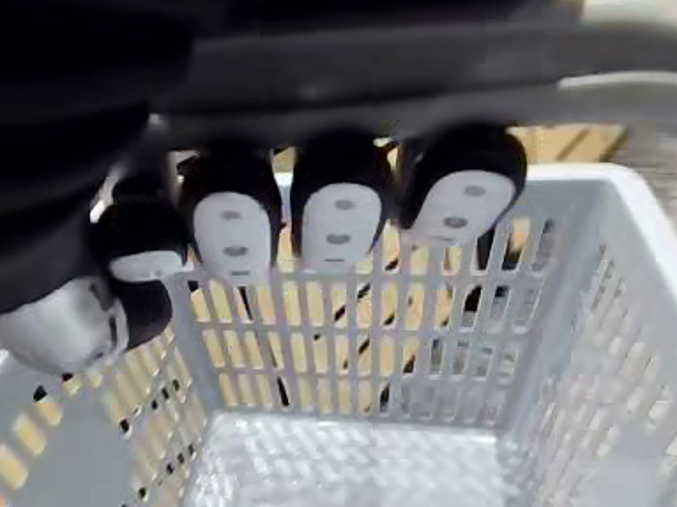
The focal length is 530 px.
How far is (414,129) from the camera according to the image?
81 mm

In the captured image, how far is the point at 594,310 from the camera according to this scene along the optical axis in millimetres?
257

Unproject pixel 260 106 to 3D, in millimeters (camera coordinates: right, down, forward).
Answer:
(-11, -20, 74)

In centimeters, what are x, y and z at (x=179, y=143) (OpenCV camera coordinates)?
(-2.4, -1.7, 7.9)

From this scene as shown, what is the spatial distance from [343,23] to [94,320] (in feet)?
0.191

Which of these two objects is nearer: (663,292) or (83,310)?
(83,310)

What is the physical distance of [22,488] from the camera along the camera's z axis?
0.608 feet

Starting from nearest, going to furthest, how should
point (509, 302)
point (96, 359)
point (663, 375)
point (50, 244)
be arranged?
point (50, 244), point (96, 359), point (663, 375), point (509, 302)

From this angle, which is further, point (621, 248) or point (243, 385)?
point (243, 385)

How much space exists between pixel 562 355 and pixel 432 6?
10.23 inches

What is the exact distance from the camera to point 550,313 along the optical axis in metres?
0.301

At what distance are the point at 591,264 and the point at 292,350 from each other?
7.52 inches

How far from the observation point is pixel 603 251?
255 millimetres

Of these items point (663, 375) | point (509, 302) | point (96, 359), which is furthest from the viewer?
point (509, 302)

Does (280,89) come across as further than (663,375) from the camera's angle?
No

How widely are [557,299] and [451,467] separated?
5.14 inches

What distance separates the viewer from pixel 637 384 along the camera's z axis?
20.4cm

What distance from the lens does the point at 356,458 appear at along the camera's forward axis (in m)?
0.352

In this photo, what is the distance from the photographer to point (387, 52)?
6.8cm

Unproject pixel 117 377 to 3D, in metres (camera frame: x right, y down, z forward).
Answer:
(-0.114, 0.064, 0.259)

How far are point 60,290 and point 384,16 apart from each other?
56 mm

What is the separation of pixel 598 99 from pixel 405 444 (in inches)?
12.53

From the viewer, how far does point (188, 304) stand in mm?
333
